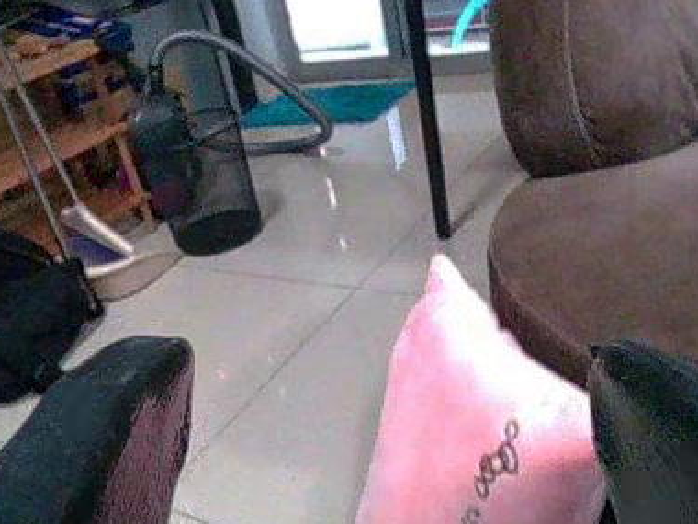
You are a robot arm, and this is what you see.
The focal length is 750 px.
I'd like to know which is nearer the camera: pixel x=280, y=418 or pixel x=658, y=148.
Pixel x=658, y=148.
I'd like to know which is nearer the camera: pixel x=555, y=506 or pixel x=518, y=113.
Pixel x=555, y=506.
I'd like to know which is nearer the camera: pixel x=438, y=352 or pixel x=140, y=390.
Pixel x=140, y=390.
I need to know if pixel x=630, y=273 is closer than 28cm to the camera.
No.
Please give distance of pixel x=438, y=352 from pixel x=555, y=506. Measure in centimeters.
15.1cm.
